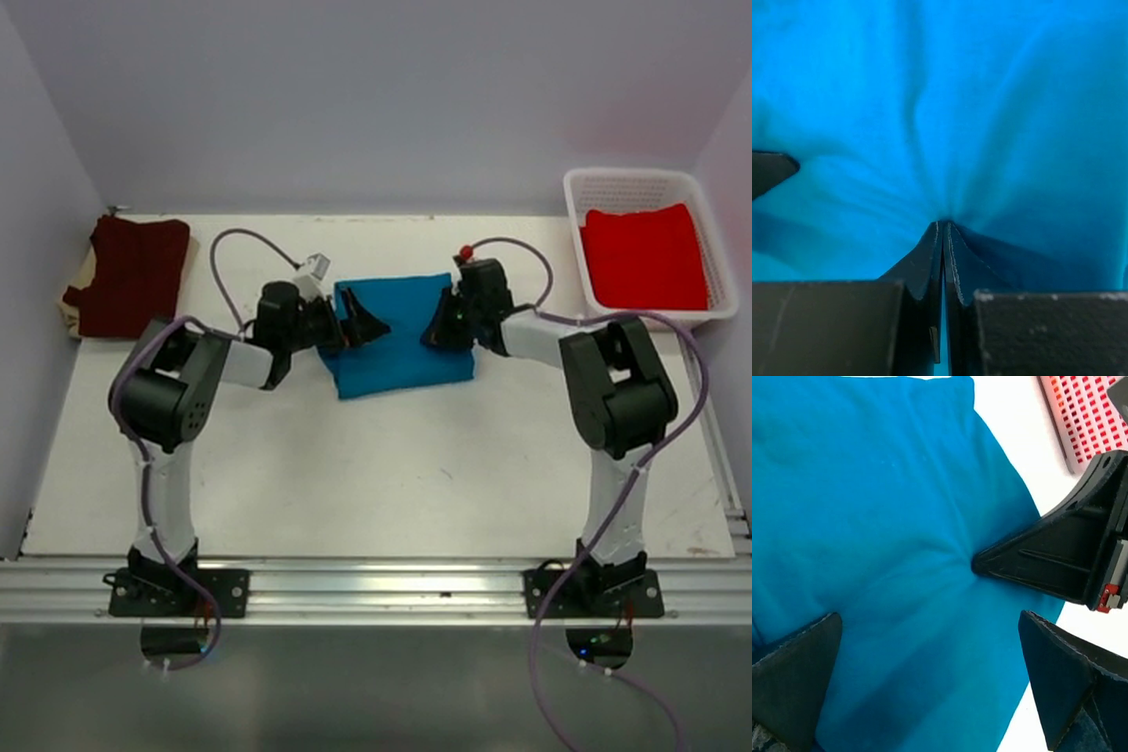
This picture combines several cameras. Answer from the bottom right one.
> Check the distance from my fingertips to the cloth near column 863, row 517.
0.067 m
